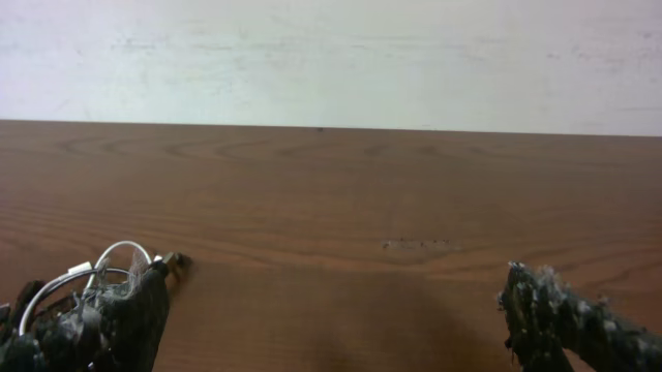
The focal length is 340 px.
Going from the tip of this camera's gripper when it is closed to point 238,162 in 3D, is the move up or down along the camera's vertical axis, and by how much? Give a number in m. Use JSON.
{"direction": "up", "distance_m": 0.068}

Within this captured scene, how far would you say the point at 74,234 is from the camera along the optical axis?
37.4cm

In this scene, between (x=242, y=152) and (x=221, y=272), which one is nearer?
(x=221, y=272)

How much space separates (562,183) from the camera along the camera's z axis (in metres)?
0.448

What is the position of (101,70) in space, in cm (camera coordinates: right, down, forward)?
(-40.8, -20.6, 60.0)

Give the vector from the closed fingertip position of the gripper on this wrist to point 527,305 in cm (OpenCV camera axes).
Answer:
(5.1, -0.4, -1.0)

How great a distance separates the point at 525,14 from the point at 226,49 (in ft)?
1.545

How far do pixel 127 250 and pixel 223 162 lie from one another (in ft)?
0.648

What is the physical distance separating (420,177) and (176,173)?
34.9cm

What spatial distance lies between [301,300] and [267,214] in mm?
134

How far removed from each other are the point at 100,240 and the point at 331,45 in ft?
1.380

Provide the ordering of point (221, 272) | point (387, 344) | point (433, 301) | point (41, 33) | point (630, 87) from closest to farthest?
1. point (387, 344)
2. point (433, 301)
3. point (221, 272)
4. point (630, 87)
5. point (41, 33)

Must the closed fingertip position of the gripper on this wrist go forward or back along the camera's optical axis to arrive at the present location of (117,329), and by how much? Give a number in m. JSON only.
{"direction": "back", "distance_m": 0.022}

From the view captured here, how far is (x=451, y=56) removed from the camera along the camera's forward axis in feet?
1.740

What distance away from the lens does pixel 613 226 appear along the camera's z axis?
0.372 metres

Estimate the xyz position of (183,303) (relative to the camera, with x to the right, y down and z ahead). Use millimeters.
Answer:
(-127, 105, 294)

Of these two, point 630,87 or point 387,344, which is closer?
point 387,344

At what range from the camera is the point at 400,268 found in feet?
1.066

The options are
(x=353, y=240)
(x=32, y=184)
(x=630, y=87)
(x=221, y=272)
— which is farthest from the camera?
(x=630, y=87)

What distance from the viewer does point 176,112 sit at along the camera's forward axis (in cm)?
62.4

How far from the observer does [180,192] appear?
17.43 inches

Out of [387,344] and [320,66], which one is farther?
[320,66]

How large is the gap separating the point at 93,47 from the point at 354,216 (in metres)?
0.554

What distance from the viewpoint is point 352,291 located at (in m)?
0.302

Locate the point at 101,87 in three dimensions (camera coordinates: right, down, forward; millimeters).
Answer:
(-419, -180, 616)

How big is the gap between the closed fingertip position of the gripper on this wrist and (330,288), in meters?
0.219

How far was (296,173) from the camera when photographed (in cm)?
48.1
